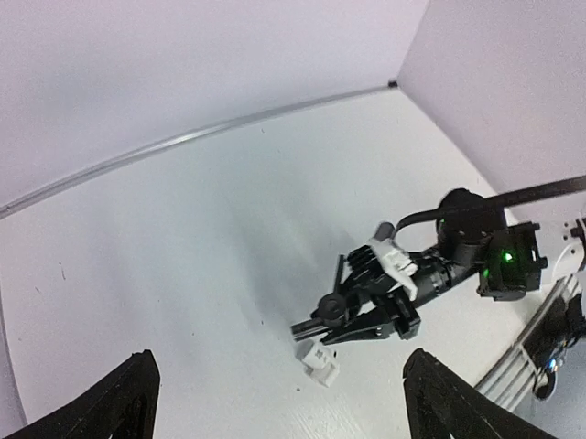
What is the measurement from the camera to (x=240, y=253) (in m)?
0.517

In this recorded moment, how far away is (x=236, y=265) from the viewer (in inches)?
19.89

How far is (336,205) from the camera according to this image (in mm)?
592

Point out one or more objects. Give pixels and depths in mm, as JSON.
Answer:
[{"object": "small white fitting", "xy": [320, 360], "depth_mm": 407}]

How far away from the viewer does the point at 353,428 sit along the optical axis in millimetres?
384

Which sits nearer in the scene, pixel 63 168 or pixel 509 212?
pixel 63 168

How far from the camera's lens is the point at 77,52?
0.389m

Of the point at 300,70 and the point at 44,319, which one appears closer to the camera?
the point at 44,319

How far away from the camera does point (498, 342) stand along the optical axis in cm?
47.2

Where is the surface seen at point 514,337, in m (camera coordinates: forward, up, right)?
(0.479, -0.251, 0.463)

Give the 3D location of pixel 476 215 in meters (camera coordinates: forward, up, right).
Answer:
(0.270, -0.001, 0.190)

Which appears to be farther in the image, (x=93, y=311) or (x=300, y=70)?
(x=300, y=70)

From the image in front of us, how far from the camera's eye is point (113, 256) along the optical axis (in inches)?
18.95

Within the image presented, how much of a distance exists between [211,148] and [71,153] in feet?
1.005

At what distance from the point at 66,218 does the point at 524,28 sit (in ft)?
3.423

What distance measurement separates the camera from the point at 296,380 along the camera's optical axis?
418mm

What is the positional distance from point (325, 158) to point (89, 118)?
0.493 m

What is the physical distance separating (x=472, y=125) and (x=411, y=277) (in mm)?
631
